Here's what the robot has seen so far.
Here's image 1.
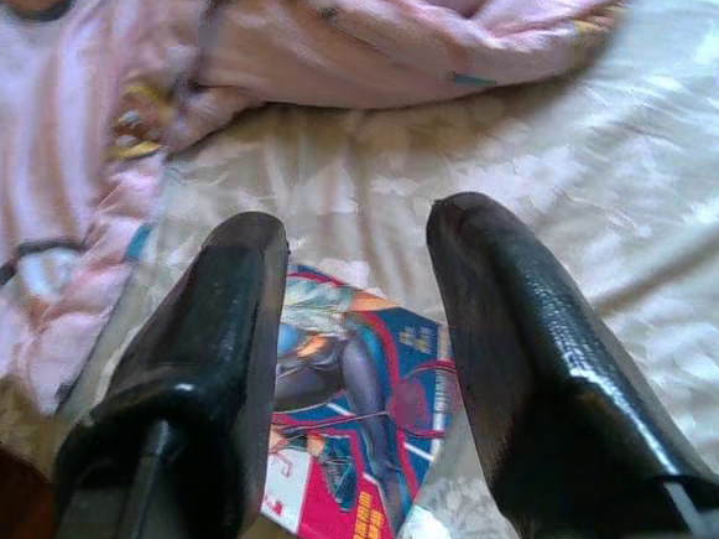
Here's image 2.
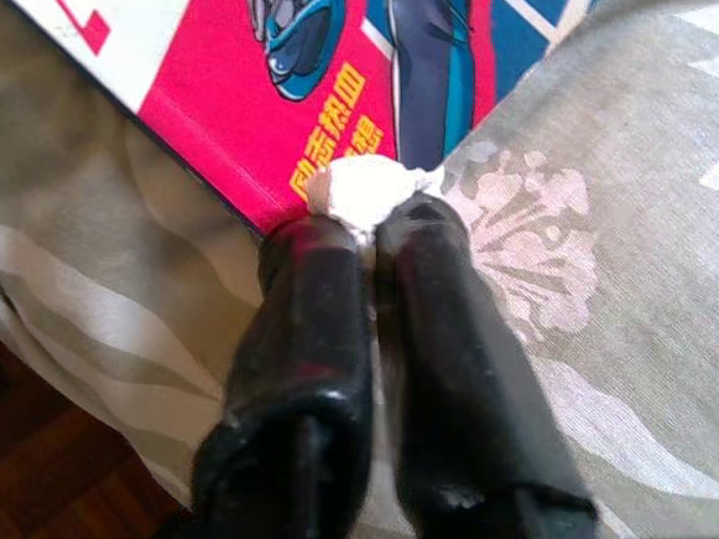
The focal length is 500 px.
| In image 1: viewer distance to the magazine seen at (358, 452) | 0.295 m |
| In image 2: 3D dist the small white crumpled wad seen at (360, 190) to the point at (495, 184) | 0.031 m |
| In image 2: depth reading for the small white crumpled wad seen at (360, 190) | 0.097 m |
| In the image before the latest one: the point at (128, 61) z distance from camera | 0.407 m |
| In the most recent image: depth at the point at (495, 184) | 0.106 m |
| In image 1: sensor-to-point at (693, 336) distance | 0.312 m |
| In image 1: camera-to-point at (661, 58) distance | 0.407 m |
